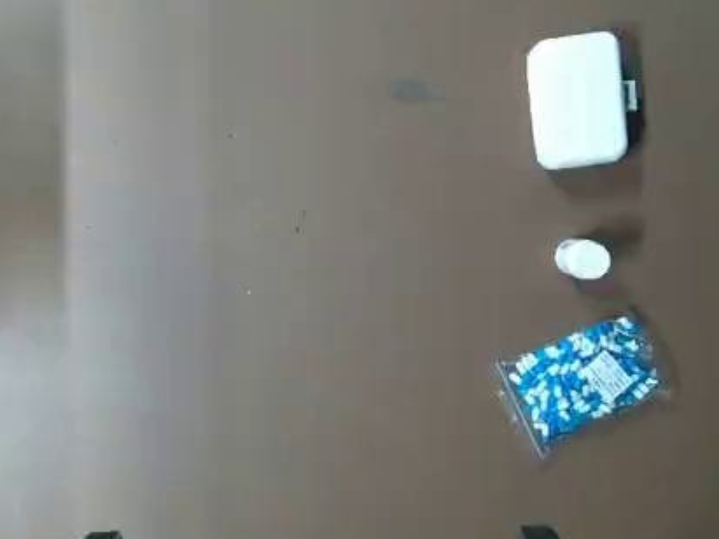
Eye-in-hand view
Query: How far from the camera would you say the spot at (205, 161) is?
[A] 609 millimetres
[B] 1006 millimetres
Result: A
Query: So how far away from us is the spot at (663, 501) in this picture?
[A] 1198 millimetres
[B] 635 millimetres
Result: B
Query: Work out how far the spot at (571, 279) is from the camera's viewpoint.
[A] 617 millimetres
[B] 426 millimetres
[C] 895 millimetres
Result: A
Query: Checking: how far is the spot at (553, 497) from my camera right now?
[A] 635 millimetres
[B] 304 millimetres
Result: A
